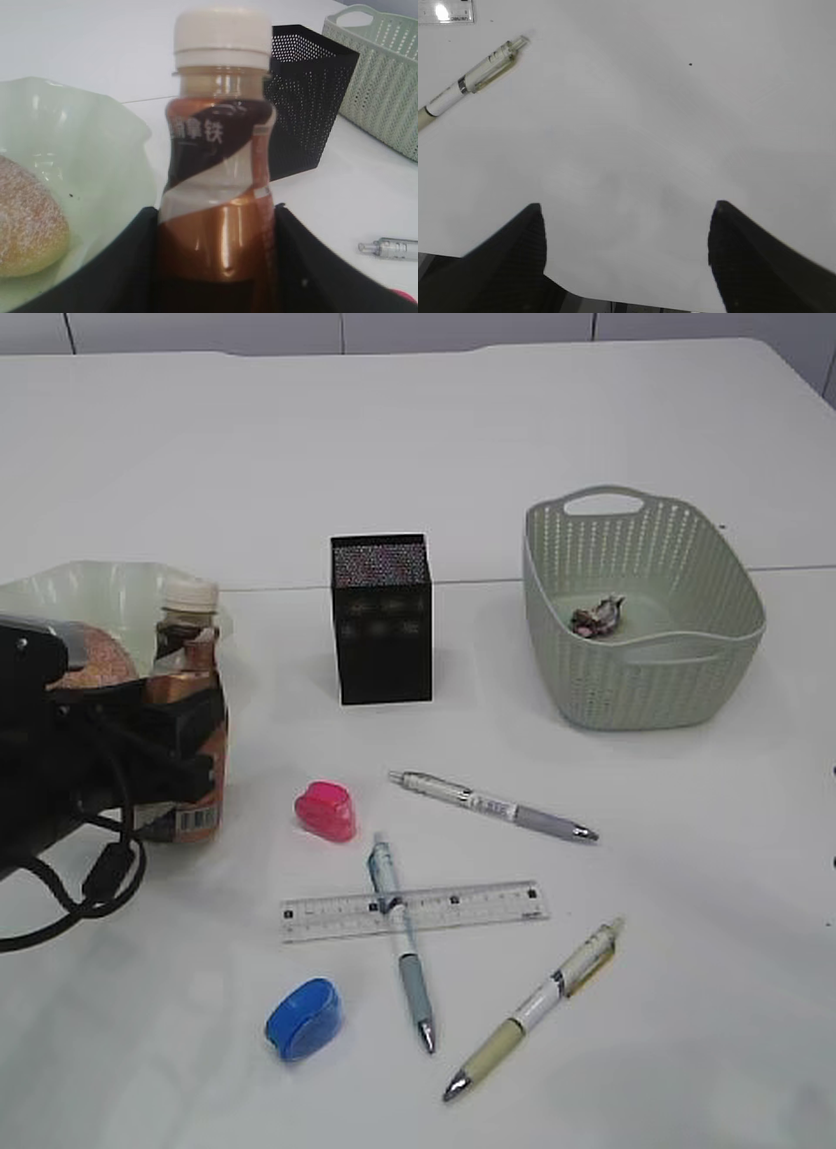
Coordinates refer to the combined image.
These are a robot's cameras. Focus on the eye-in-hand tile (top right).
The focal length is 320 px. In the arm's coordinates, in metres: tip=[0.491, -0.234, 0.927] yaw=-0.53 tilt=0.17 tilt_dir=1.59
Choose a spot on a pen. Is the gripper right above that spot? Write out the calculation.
Pen: at (470, 80)
Spot straight below the gripper: (637, 128)
Gap right in the picture ≈ -0.127 m
Gap up in the picture ≈ 0.036 m
Picture right, in the arm's axes = (cos(yaw), sin(yaw)) = (cos(-0.53), sin(-0.53)) = (0.863, -0.506)
Picture up, in the arm's axes = (-sin(yaw), cos(yaw)) = (0.506, 0.863)
Move = gap right * picture right + gap up * picture up = -0.127 * (0.863, -0.506) + 0.036 * (0.506, 0.863) = (-0.091, 0.095) m
New position = tip + move = (0.491, -0.234) + (-0.091, 0.095) = (0.400, -0.139) m
Length of the move = sqrt((-0.091)^2 + 0.095^2) = 0.132 m
Lined up (within 0.02 m)? 0.132 >= 0.02, so no
